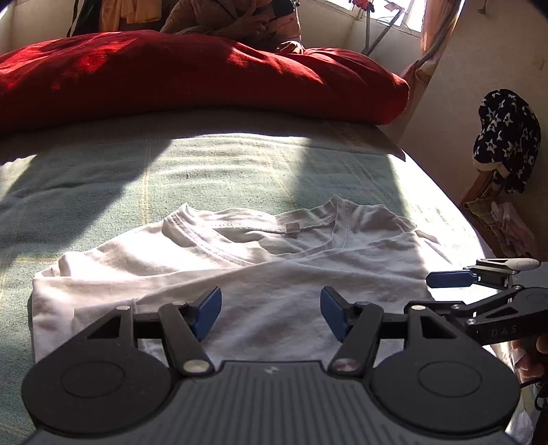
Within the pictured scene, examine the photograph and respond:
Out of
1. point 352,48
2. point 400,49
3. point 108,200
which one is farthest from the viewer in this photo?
point 352,48

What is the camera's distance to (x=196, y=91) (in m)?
0.384

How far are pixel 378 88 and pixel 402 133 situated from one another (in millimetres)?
1224

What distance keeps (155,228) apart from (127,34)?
0.495 metres

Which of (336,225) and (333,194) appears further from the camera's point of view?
(333,194)

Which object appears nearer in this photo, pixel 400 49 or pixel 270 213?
pixel 270 213

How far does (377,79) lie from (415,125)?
1.152 metres

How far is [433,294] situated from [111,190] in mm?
375

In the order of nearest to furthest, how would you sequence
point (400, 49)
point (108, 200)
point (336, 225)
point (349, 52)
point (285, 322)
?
point (285, 322), point (108, 200), point (336, 225), point (349, 52), point (400, 49)

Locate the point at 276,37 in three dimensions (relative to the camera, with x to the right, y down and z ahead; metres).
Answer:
(0.016, -0.644, 0.670)

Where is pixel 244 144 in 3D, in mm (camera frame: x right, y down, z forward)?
(-39, -125, 356)

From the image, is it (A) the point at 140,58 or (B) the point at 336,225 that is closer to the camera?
(B) the point at 336,225

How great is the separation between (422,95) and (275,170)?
1.663m

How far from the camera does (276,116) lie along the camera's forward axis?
1.543 ft

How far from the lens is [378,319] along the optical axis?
8.5cm

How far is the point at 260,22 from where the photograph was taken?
602 millimetres

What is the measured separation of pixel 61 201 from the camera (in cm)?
20.8

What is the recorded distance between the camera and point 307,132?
45.7cm

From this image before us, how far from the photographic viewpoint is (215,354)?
151 millimetres

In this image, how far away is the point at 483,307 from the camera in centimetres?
12.2

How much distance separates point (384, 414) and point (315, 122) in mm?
549

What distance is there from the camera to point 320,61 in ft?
1.622

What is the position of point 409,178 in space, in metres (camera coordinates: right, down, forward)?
(0.282, -0.107, 0.459)
